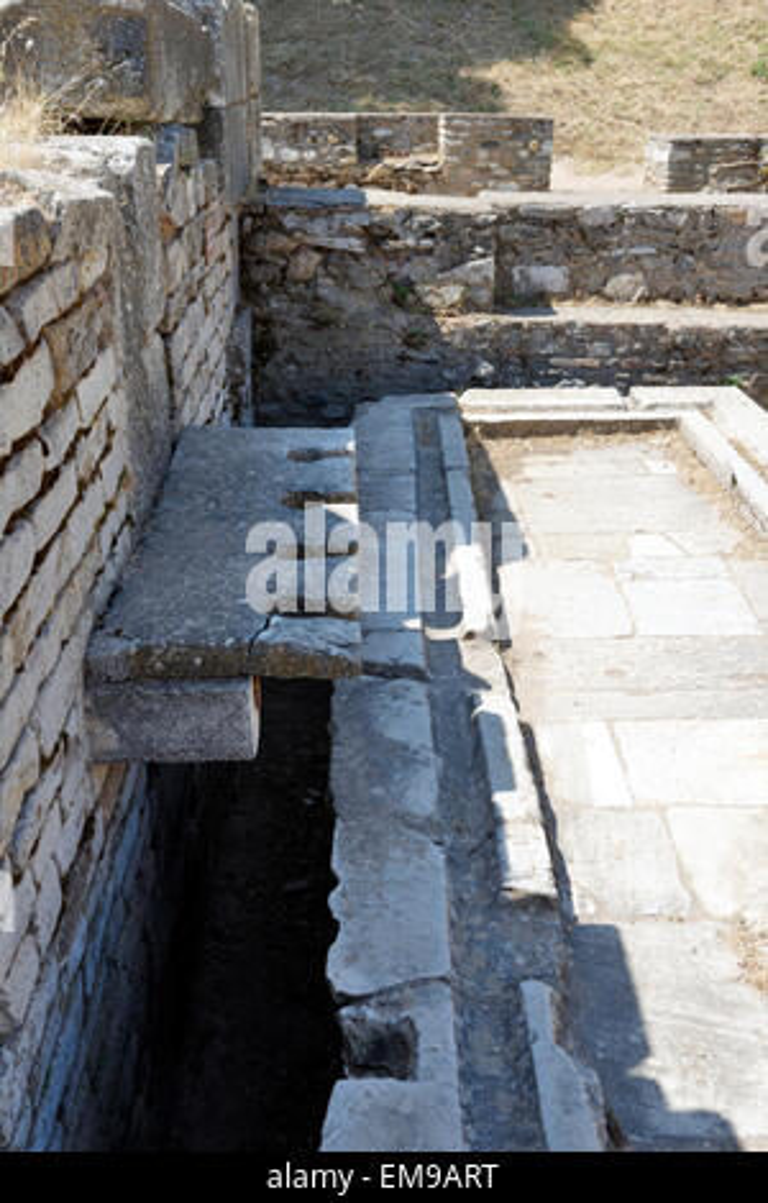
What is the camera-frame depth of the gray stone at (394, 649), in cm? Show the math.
Opposite edges: (361, 652), (425, 652)
True span parallel to the image plane ≈ 26.0 cm
Span in pixels = 425 − 361 = 64 px
Focal length ≈ 1060 px
Distance = focal length × true span ÷ span in pixels = 1060 × 26.0 ÷ 64 = 430.6 cm
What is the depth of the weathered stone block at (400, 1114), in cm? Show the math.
Opposite edges: (325, 1115), (461, 1114)
True span parallel to the image plane ≈ 30.9 cm
Span in pixels = √((461 − 325)² + (1115 − 1114)²) = 136 px
Distance = focal length × true span ÷ span in pixels = 1060 × 30.9 ÷ 136 = 240.8 cm
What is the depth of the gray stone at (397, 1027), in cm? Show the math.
Opposite edges: (340, 1032), (455, 1032)
True span parallel to the image plane ≈ 29.4 cm
Span in pixels = 455 − 340 = 115 px
Distance = focal length × true span ÷ span in pixels = 1060 × 29.4 ÷ 115 = 271.0 cm
